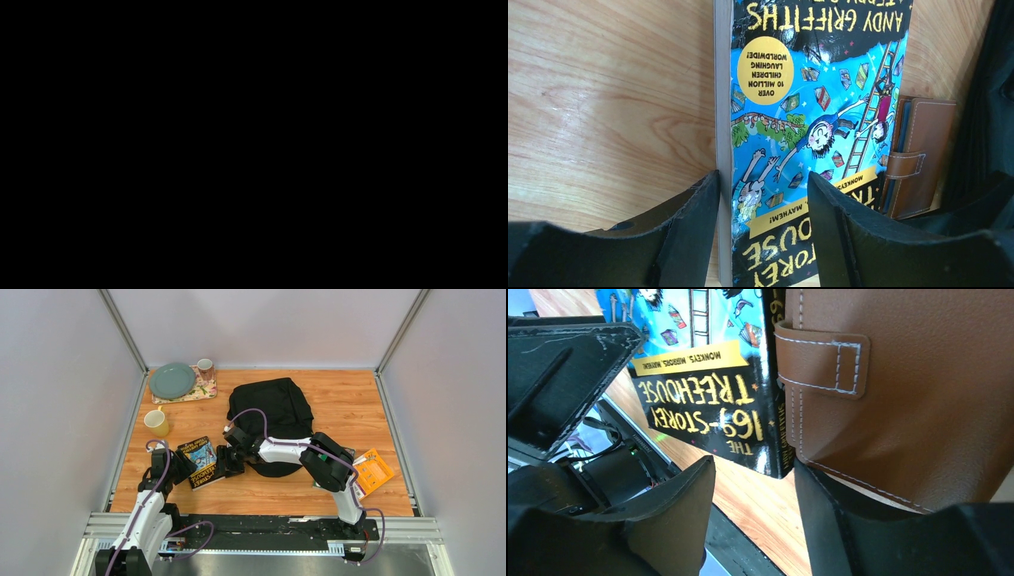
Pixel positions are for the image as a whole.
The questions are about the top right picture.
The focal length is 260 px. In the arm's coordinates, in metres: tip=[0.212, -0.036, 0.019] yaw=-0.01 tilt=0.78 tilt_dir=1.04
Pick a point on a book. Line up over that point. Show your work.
Book: at (818, 119)
Spot straight below the gripper: (763, 176)
Gap right in the picture ≈ 0.030 m
Gap up in the picture ≈ 0.032 m
Picture right, in the arm's axes = (cos(yaw), sin(yaw)) = (cos(-0.01), sin(-0.01)) = (1.000, -0.010)
Picture up, in the arm's axes = (-sin(yaw), cos(yaw)) = (0.010, 1.000)
Move = gap right * picture right + gap up * picture up = 0.030 * (1.000, -0.010) + 0.032 * (0.010, 1.000) = (0.030, 0.032) m
New position = tip + move = (0.212, -0.036) + (0.030, 0.032) = (0.242, -0.004) m
Length of the move = sqrt(0.030^2 + 0.032^2) = 0.044 m
Already lined up (within 0.02 m)? 0.044 >= 0.02, so no
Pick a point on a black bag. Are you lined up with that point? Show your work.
Black bag: at (985, 119)
Spot straight below the gripper: (763, 176)
Gap right in the picture ≈ 0.210 m
Gap up in the picture ≈ 0.025 m
Picture right, in the arm's axes = (cos(yaw), sin(yaw)) = (cos(-0.01), sin(-0.01)) = (1.000, -0.010)
Picture up, in the arm's axes = (-sin(yaw), cos(yaw)) = (0.010, 1.000)
Move = gap right * picture right + gap up * picture up = 0.210 * (1.000, -0.010) + 0.025 * (0.010, 1.000) = (0.210, 0.023) m
New position = tip + move = (0.212, -0.036) + (0.210, 0.023) = (0.422, -0.013) m
Length of the move = sqrt(0.210^2 + 0.023^2) = 0.211 m
Lined up (within 0.02 m)? 0.211 >= 0.02, so no
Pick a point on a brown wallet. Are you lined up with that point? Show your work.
Brown wallet: at (923, 155)
Spot straight below the gripper: (763, 176)
Gap right in the picture ≈ 0.150 m
Gap up in the picture ≈ -0.004 m
Picture right, in the arm's axes = (cos(yaw), sin(yaw)) = (cos(-0.01), sin(-0.01)) = (1.000, -0.010)
Picture up, in the arm's axes = (-sin(yaw), cos(yaw)) = (0.010, 1.000)
Move = gap right * picture right + gap up * picture up = 0.150 * (1.000, -0.010) + (-0.004) * (0.010, 1.000) = (0.150, -0.005) m
New position = tip + move = (0.212, -0.036) + (0.150, -0.005) = (0.362, -0.041) m
Length of the move = sqrt(0.150^2 + (-0.005)^2) = 0.150 m
Lined up (within 0.02 m)? 0.150 >= 0.02, so no
